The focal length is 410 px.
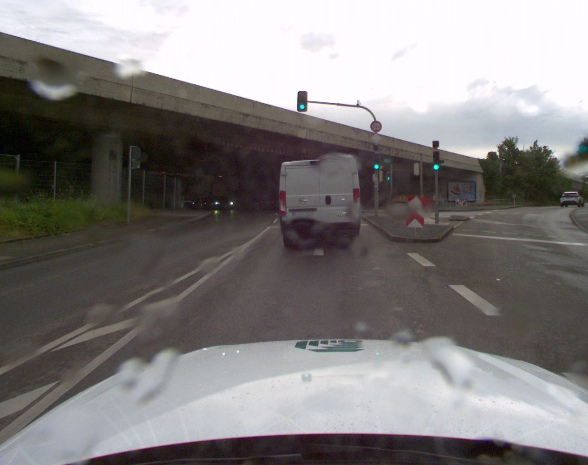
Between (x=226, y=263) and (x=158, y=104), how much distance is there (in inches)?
623

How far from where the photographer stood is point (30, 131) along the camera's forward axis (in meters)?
25.1

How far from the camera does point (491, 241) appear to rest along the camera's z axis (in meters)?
11.2

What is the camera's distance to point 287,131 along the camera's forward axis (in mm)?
27942

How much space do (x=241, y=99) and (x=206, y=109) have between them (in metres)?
2.67

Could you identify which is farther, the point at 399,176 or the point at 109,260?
the point at 399,176

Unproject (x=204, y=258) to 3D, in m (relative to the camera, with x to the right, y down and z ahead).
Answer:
(-1.90, 0.52, 9.23)

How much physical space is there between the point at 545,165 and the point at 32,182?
7340 centimetres

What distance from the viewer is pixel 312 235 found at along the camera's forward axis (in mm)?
10013

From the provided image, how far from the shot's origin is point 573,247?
1036 centimetres

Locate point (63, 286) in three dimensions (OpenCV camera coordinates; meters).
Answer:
(-3.64, 0.81, 7.01)

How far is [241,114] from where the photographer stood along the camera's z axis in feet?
82.1

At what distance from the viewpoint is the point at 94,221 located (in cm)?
1569

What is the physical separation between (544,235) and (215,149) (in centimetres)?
2234

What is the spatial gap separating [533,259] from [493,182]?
52255 mm

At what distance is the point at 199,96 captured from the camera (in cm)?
2293

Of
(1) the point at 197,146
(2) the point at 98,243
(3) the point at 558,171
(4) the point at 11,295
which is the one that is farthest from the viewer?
(3) the point at 558,171

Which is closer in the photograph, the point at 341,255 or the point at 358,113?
the point at 341,255

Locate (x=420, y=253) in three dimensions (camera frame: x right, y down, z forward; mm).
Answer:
(2835, 442, 9108)

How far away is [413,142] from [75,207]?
108 ft

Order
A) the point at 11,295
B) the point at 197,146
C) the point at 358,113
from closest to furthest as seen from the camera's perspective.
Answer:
the point at 11,295 → the point at 358,113 → the point at 197,146

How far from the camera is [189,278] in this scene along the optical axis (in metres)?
7.24

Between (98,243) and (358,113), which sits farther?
(358,113)
